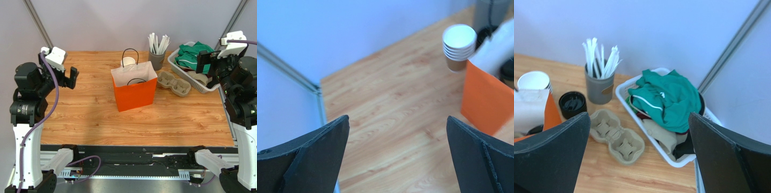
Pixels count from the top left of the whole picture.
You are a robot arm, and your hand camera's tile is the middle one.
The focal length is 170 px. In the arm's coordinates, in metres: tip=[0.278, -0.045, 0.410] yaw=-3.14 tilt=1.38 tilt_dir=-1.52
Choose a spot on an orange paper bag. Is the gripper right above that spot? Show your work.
Orange paper bag: pixel (485, 100)
Where the gripper would land: (435, 170)
Offset right in the picture ≈ 0.128 m
Offset up in the picture ≈ 0.113 m
Picture right, in the arm's axes = (cos(yaw), sin(yaw)) = (cos(-3.14), sin(-3.14)) = (-1.000, -0.002)
Picture up, in the arm's axes = (-sin(yaw), cos(yaw)) = (0.002, -1.000)
Move = offset right * picture right + offset up * picture up = 0.128 * (-1.000, -0.002) + 0.113 * (0.002, -1.000) = (-0.128, -0.113) m
Target = tip + move = (0.278, -0.045) + (-0.128, -0.113) = (0.150, -0.158) m
Distance to move = sqrt((-0.128)^2 + (-0.113)^2) = 0.171 m
Lined up (within 0.02 m)? 0.171 >= 0.02, so no
